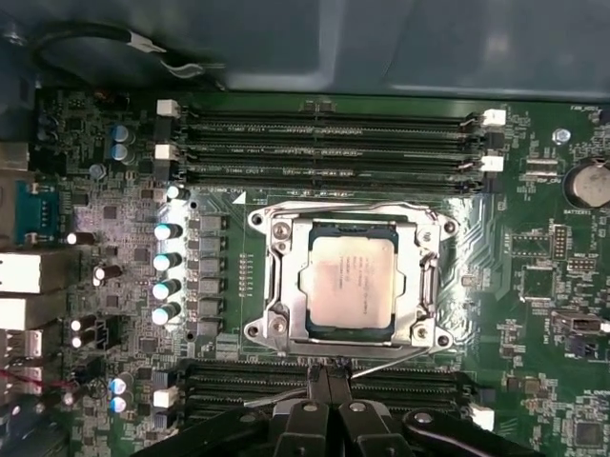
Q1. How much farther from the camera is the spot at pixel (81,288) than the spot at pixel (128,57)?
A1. 3.7 cm

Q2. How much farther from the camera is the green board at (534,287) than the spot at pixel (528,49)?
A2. 5.0 cm

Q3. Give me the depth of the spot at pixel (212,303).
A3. 18.5 cm

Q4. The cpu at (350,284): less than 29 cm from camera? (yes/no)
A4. yes

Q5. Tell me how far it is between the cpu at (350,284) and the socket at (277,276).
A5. 3.5 cm

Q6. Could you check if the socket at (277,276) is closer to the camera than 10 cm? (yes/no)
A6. no

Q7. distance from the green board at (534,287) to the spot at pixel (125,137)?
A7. 21.5 cm

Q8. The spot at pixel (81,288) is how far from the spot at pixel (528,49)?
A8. 22.7 cm

